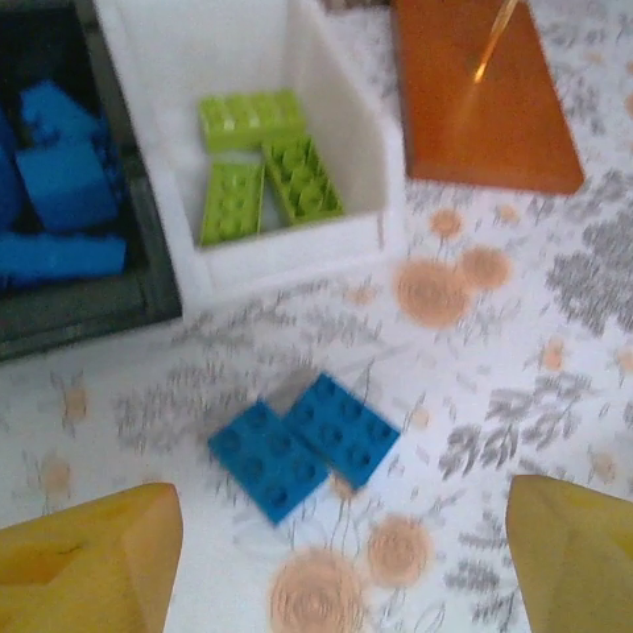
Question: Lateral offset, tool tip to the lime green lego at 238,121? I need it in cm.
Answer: Close to 6.1 cm to the left.

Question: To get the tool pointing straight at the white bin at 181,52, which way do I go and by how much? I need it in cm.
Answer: Shift it 9.6 cm to the left and 8.2 cm up.

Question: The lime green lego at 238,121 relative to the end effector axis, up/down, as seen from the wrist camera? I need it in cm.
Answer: 4.3 cm up.

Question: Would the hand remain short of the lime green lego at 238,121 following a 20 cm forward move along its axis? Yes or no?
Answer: yes

